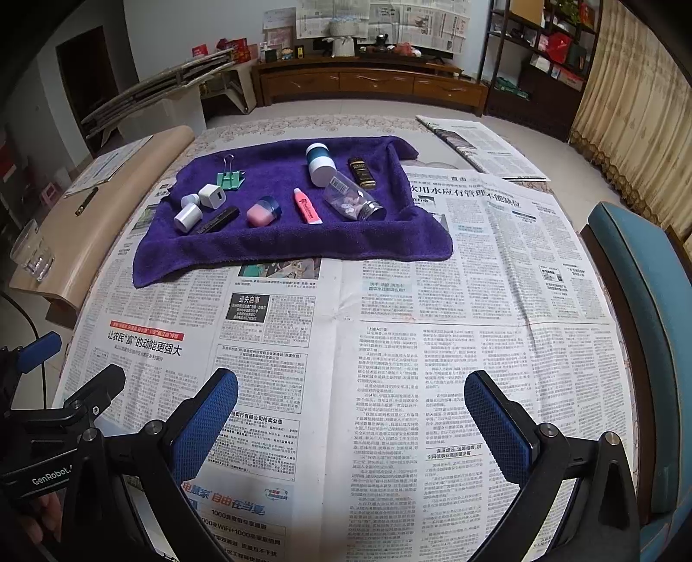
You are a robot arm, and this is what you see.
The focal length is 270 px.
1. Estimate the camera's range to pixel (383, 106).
1.592 m
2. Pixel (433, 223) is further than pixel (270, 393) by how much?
0.067 m
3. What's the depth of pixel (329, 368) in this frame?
0.219 m
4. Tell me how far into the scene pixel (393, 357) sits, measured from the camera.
0.225 m
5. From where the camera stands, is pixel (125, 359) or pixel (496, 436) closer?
Pixel (496, 436)
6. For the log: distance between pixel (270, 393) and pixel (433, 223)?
0.234 m
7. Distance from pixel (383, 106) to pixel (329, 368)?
2.018 m
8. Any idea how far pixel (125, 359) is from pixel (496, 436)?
0.334 m
